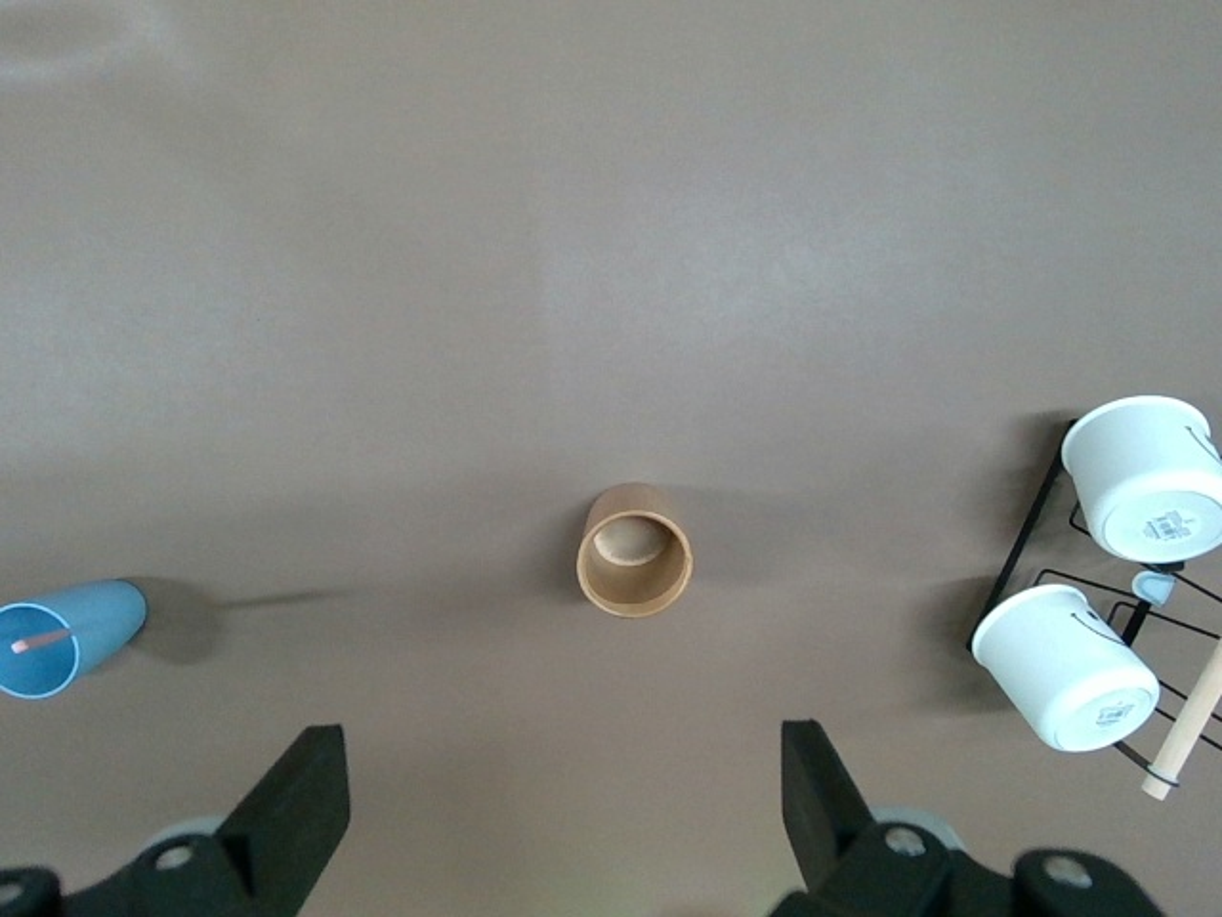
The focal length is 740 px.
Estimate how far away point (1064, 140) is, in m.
0.60
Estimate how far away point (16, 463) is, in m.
0.65
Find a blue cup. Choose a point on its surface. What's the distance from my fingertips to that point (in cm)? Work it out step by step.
Where the fingertips would meet: pixel (566, 730), depth ≈ 16.4 cm
Blue cup: pixel (104, 612), depth ≈ 60.6 cm
Forward = object depth − fingertip depth = 60.6 − 16.4 = 44.2 cm
Right of the fingertips ≈ -41.3 cm
Down from the fingertips ≈ 6.5 cm
Total distance = √(forward² + right² + down²) = √(44.2² + (-41.3)² + 6.5²) = 60.8 cm
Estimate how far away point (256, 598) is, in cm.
66.8
